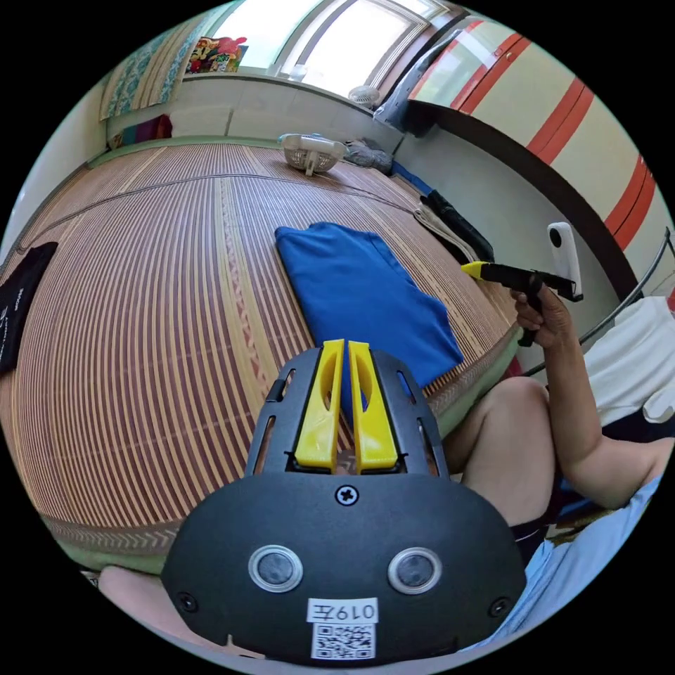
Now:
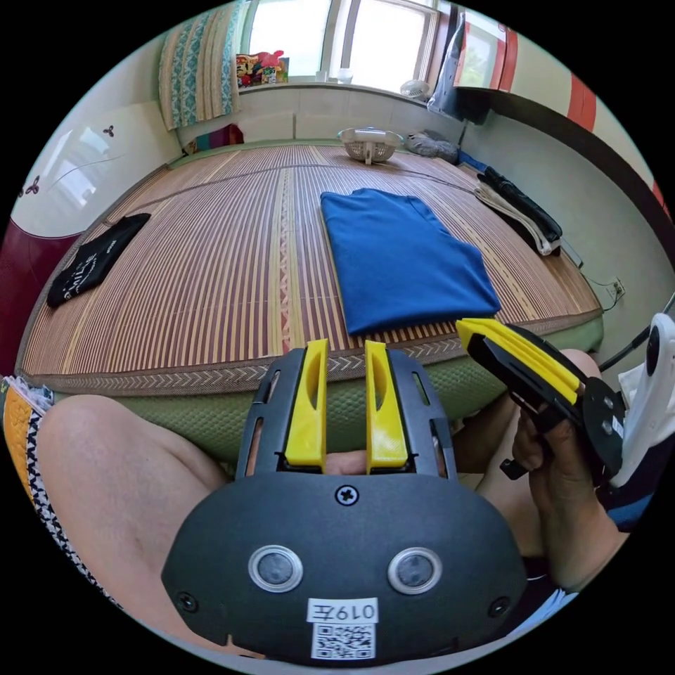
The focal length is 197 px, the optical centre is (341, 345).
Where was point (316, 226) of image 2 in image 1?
[276, 277]
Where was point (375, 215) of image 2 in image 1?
[343, 263]
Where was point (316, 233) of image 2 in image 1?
[279, 290]
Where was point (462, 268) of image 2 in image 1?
[431, 327]
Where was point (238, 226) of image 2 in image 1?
[170, 276]
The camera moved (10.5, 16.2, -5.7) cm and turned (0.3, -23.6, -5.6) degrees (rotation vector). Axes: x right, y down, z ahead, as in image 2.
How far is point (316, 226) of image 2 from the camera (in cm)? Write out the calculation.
Match in image 1: (276, 277)
Lens distortion: too large to triangulate
Depth ~ 44.5 cm
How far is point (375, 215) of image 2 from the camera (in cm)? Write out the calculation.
Match in image 1: (343, 263)
Lens distortion: too large to triangulate
Depth ~ 44.7 cm
